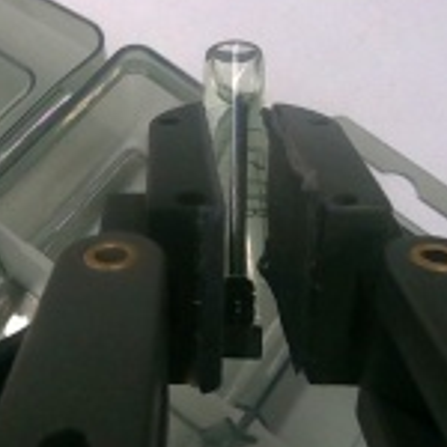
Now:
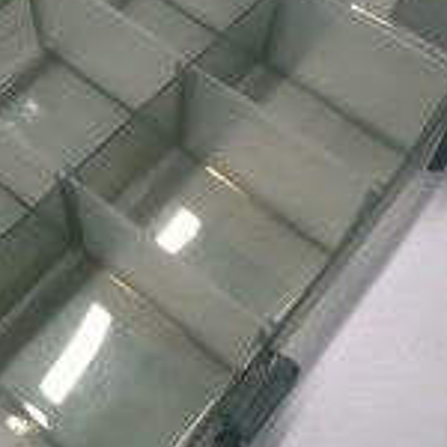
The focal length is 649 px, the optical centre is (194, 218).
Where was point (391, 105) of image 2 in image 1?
out of view
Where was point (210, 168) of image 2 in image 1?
out of view
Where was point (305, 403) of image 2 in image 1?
out of view
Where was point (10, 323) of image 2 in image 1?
out of view
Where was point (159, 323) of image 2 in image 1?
out of view
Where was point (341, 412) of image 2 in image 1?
out of view
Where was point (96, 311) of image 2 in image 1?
out of view
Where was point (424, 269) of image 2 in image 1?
out of view
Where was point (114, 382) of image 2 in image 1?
out of view
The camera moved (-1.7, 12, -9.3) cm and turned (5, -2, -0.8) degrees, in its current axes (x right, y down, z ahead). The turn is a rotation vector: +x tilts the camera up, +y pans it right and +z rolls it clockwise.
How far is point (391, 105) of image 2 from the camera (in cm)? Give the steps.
In image 1: out of view, so can't triangulate
Depth ≈ 21.0 cm
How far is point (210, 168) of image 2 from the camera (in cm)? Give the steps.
In image 1: out of view, so can't triangulate
Depth ≈ 21.2 cm
